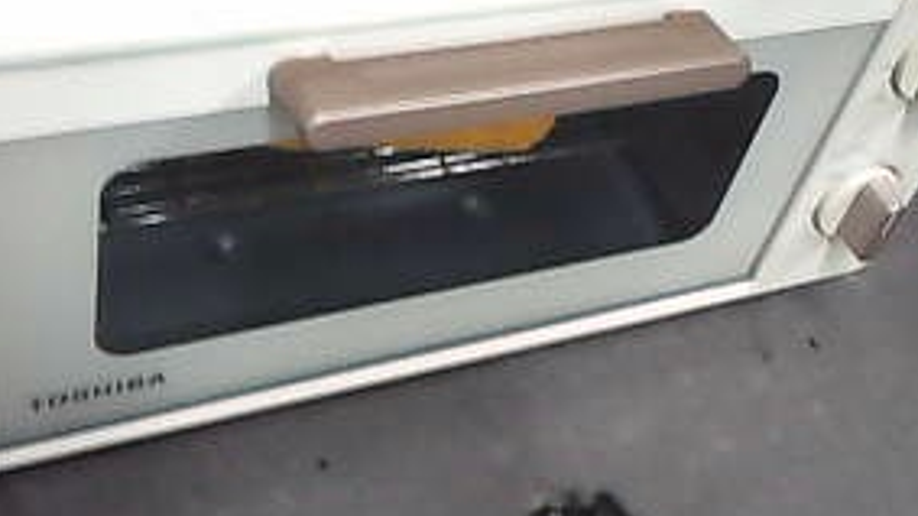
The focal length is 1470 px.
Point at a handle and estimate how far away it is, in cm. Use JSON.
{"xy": [377, 98], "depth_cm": 37.0}
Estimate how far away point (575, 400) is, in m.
0.570
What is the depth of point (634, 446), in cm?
56.3
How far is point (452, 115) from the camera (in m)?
0.379
